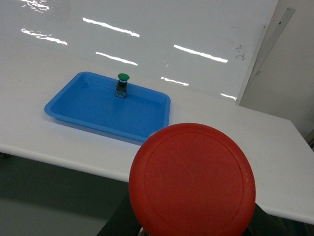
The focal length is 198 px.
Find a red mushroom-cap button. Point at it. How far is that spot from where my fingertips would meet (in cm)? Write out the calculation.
Where the fingertips would meet: pixel (177, 165), depth ≈ 10.0 cm
Red mushroom-cap button: pixel (192, 181), depth ≈ 6.5 cm
Ahead = object depth - fingertip depth = 6.5 - 10.0 = -3.5 cm
Right of the fingertips ≈ 0.2 cm
Down from the fingertips ≈ -0.3 cm
Distance = √(ahead² + right² + down²) = √((-3.5)² + 0.2² + (-0.3)²) = 3.5 cm
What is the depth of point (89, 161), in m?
0.45
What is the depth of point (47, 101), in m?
0.56
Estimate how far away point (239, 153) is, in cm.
6.7
